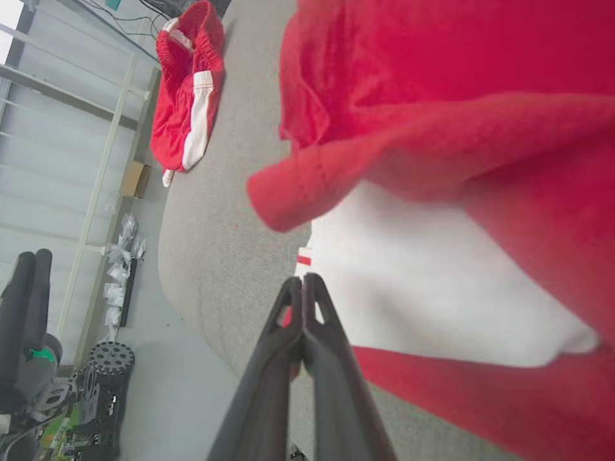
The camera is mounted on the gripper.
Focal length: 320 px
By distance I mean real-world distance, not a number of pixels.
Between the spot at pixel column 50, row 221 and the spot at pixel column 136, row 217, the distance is 0.46 m.
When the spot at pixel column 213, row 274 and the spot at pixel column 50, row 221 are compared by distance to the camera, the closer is the spot at pixel column 213, row 274.
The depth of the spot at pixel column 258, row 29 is 0.31 m.
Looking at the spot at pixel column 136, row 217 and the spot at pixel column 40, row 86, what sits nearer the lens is the spot at pixel column 40, row 86.
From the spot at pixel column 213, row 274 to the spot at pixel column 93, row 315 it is 2.19 m.
